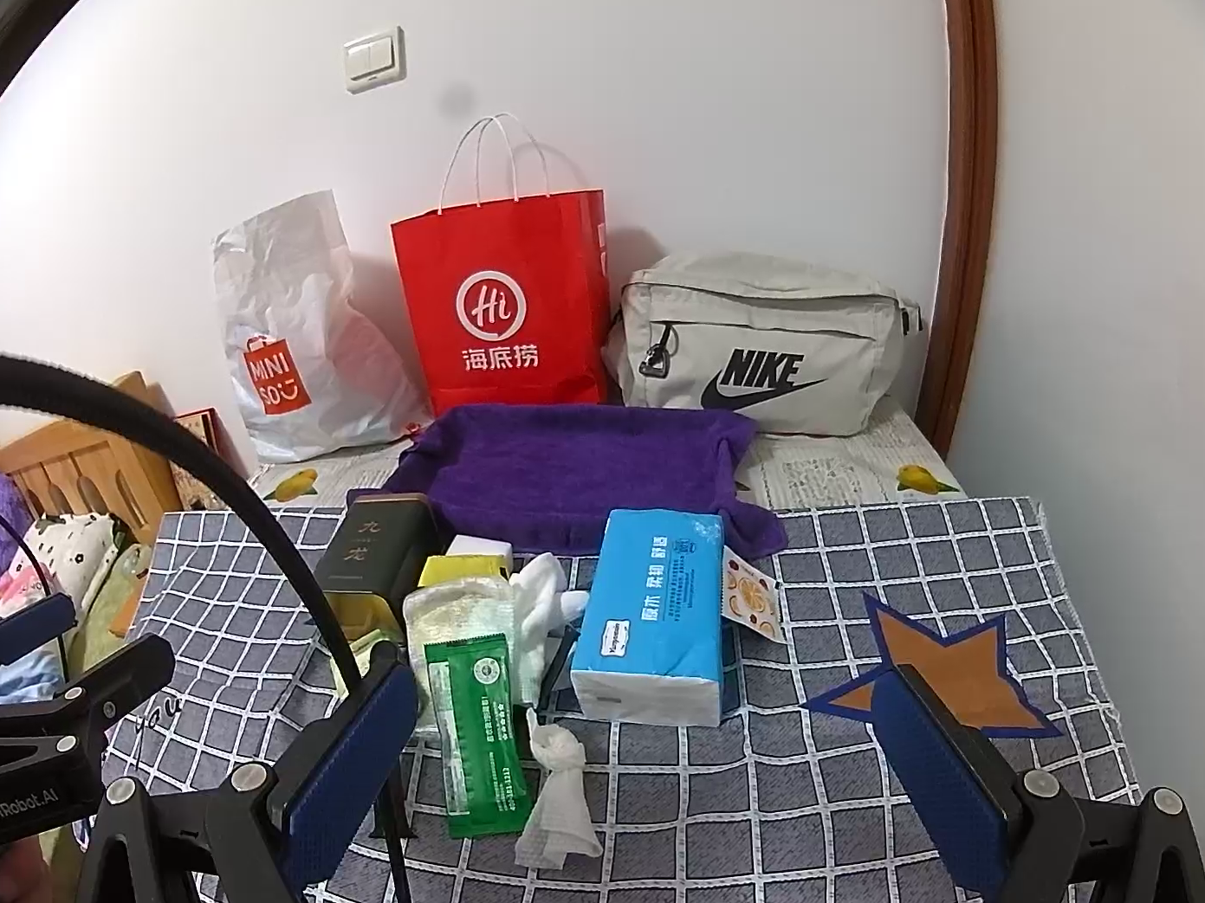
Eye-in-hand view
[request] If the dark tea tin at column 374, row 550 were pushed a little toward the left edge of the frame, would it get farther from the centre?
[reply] Yes.
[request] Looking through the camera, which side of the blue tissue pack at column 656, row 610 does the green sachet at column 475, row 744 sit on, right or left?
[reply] Left.
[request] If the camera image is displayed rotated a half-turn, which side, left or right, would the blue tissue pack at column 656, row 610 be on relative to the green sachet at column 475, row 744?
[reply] Left.
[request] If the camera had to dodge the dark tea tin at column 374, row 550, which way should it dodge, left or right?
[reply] Right.
